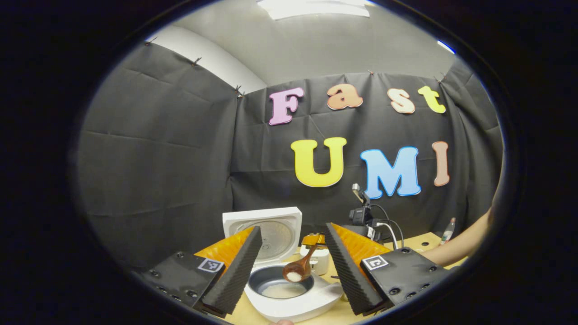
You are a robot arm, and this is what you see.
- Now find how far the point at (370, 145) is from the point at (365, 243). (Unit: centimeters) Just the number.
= 81.8
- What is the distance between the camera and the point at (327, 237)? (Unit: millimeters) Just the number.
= 131
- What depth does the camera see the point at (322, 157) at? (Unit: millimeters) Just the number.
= 874
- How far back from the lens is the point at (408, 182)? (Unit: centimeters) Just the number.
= 61.1
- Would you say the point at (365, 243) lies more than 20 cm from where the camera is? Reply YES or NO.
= NO
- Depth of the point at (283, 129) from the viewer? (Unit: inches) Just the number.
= 39.4
